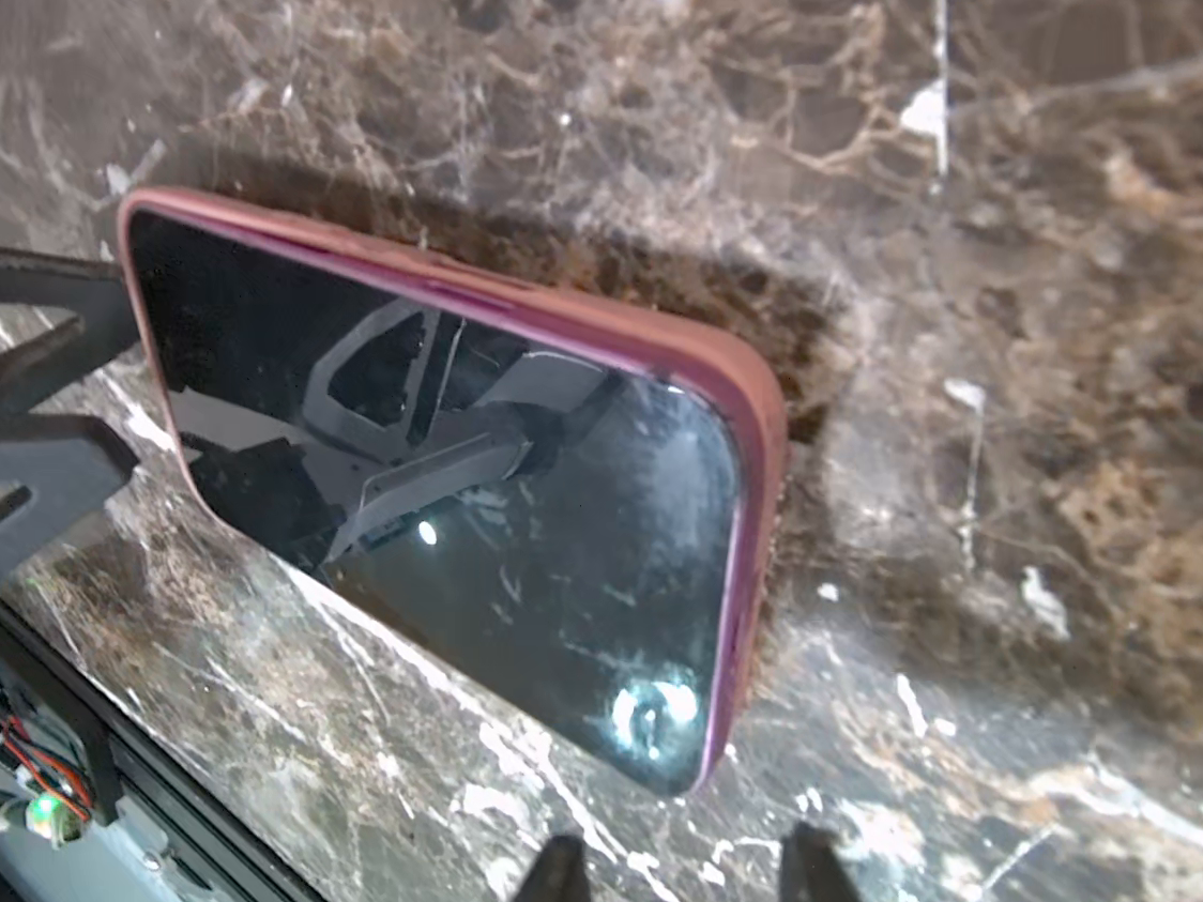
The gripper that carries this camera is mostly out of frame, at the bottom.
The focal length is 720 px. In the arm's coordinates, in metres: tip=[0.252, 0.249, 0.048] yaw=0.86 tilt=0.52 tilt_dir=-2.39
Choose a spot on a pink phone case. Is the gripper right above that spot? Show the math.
Pink phone case: at (653, 344)
Where the gripper would land: (782, 695)
Gap right in the picture ≈ -0.015 m
Gap up in the picture ≈ 0.060 m
Picture right, in the arm's axes = (cos(yaw), sin(yaw)) = (cos(0.86), sin(0.86)) = (0.652, 0.758)
Picture up, in the arm's axes = (-sin(yaw), cos(yaw)) = (-0.758, 0.652)
Move = gap right × picture right + gap up × picture up = -0.015 × (0.652, 0.758) + 0.060 × (-0.758, 0.652) = (-0.055, 0.028) m
Goal = tip + move = (0.252, 0.249) + (-0.055, 0.028) = (0.197, 0.277) m
Distance to move = √((-0.055)² + 0.028²) = 0.062 m
Lined up (within 0.02 m)? 0.062 ≥ 0.02, so no
